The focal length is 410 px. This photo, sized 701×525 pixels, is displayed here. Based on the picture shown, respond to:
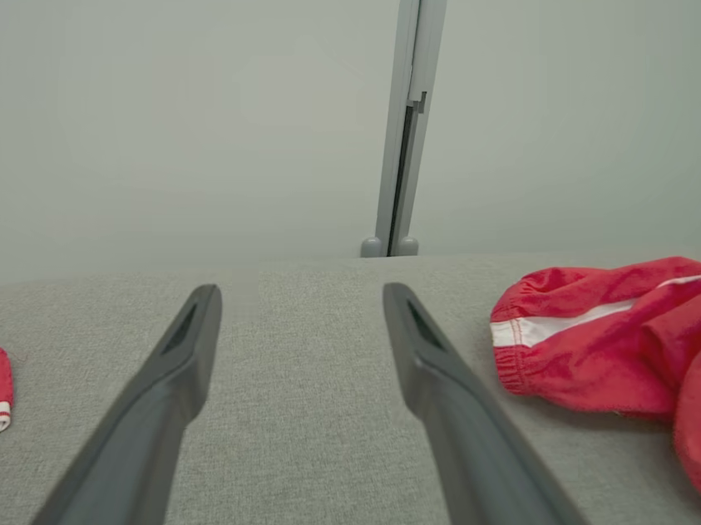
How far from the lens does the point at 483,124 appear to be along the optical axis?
738mm

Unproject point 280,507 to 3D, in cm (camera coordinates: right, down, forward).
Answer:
(-3.5, 12.5, 20.3)

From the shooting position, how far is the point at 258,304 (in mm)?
363

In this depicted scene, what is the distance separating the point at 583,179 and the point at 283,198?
583 millimetres

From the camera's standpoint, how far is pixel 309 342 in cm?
31.4

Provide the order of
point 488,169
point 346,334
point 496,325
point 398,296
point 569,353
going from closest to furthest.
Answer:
point 398,296, point 569,353, point 496,325, point 346,334, point 488,169

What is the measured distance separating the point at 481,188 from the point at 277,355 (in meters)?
0.620

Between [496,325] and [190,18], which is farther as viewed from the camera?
[190,18]

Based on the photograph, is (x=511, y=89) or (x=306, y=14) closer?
(x=306, y=14)

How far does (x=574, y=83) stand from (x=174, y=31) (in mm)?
662

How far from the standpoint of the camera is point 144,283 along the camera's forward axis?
393mm

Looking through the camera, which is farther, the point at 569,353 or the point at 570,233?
the point at 570,233

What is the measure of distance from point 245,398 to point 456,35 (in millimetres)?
645

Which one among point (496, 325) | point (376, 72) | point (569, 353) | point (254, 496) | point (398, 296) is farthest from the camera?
point (376, 72)

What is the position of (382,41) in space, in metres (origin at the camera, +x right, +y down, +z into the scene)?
(0.051, -0.346, 0.643)

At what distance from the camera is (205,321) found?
0.087 metres

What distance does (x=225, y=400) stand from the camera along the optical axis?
0.844ft

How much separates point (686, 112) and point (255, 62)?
79.4 centimetres

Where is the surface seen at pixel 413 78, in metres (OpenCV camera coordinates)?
(0.104, -0.305, 0.685)

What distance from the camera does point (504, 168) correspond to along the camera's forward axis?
30.98 inches

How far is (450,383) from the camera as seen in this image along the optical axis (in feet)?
0.250

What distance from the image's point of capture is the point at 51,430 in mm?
228

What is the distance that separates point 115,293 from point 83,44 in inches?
16.77
